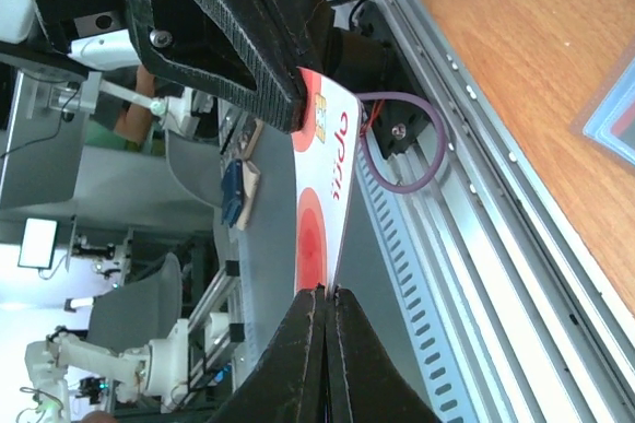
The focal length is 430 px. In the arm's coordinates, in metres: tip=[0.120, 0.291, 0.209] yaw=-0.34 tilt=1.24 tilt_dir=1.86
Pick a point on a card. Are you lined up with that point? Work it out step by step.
Card: at (324, 194)
Where the gripper would land if it went straight down: right of the picture
Offset right in the picture ≈ 0.006 m (measured parallel to the ground, though from here the point appears left of the landing spot)
Offset up in the picture ≈ 0.025 m
Picture right, in the arm's axes = (cos(yaw), sin(yaw)) = (cos(-0.34), sin(-0.34)) = (0.943, -0.333)
Picture up, in the arm's axes = (-sin(yaw), cos(yaw)) = (0.333, 0.943)
Move = offset right × picture right + offset up × picture up = 0.006 × (0.943, -0.333) + 0.025 × (0.333, 0.943) = (0.014, 0.022) m
Goal = tip + move = (0.120, 0.291) + (0.014, 0.022) = (0.134, 0.313) m
Distance to move = √(0.014² + 0.022²) = 0.026 m
Lined up (within 0.02 m)? 0.026 ≥ 0.02, so no
